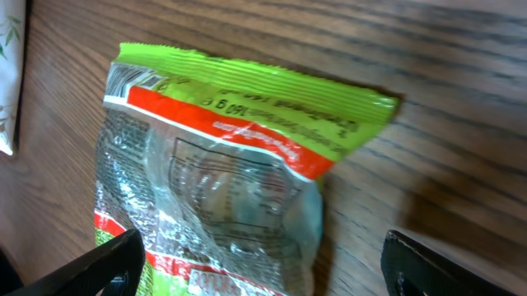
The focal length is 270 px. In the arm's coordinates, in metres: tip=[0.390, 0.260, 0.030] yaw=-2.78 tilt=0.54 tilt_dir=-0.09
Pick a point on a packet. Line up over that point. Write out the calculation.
Packet: at (226, 132)
Going straight down, the gripper lands at: (264, 241)
Error right in the image ≈ -0.014 m
Error up in the image ≈ 0.039 m
Image right, in the arm's axes = (cos(yaw), sin(yaw)) = (cos(-2.78), sin(-2.78)) = (-0.935, -0.354)
Image up, in the arm's axes = (-sin(yaw), cos(yaw)) = (0.354, -0.935)
Move = error right · image right + error up · image up = -0.014 · (-0.935, -0.354) + 0.039 · (0.354, -0.935) = (0.027, -0.032) m
Goal = tip + move = (0.390, 0.260) + (0.027, -0.032) = (0.417, 0.228) m
Length of the move = √(0.027² + (-0.032)²) = 0.042 m
Already lined up (within 0.02 m)? 0.042 ≥ 0.02, so no
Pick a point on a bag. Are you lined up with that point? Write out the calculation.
Bag: at (15, 41)
Going straight down, the gripper lands at: (264, 241)
Error right in the image ≈ -0.256 m
Error up in the image ≈ 0.095 m
Image right, in the arm's axes = (cos(yaw), sin(yaw)) = (cos(-2.78), sin(-2.78)) = (-0.935, -0.354)
Image up, in the arm's axes = (-sin(yaw), cos(yaw)) = (0.354, -0.935)
Move = error right · image right + error up · image up = -0.256 · (-0.935, -0.354) + 0.095 · (0.354, -0.935) = (0.273, 0.002) m
Goal = tip + move = (0.390, 0.260) + (0.273, 0.002) = (0.663, 0.262) m
Length of the move = √(0.273² + 0.002²) = 0.273 m
Lined up (within 0.02 m)? 0.273 ≥ 0.02, so no
